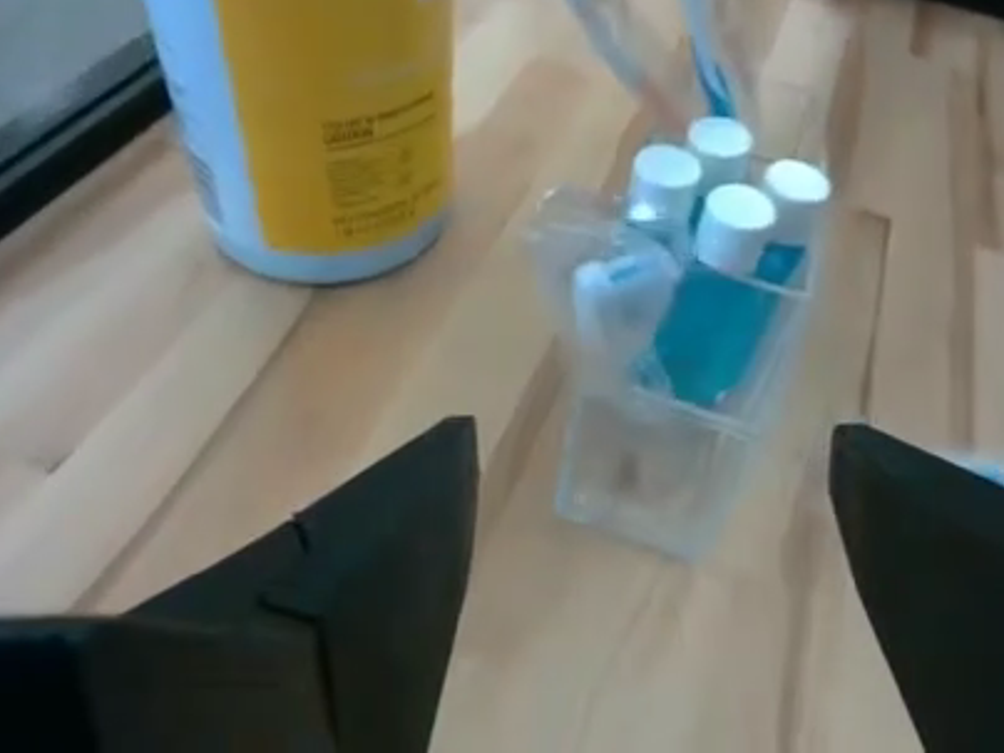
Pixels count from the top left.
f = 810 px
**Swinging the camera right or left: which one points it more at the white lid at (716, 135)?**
right

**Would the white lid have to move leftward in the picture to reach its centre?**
yes

